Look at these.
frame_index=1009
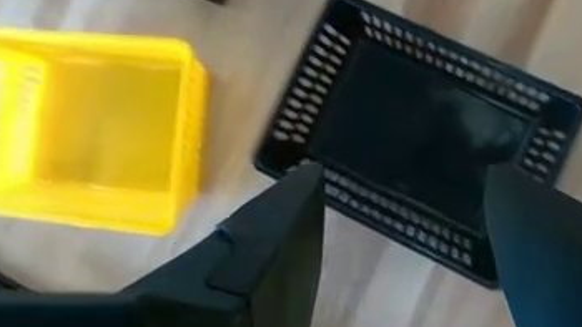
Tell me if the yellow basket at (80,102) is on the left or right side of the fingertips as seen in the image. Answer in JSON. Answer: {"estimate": "left"}
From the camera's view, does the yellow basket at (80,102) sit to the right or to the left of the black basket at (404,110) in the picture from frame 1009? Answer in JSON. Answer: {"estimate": "left"}
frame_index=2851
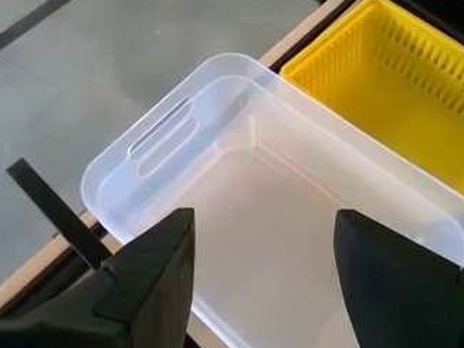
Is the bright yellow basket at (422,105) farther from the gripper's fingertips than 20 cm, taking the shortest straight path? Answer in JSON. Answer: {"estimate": true}
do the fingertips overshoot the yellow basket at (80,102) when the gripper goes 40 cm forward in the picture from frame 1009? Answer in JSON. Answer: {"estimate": true}
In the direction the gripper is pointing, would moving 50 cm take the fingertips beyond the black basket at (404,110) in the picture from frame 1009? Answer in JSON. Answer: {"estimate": true}
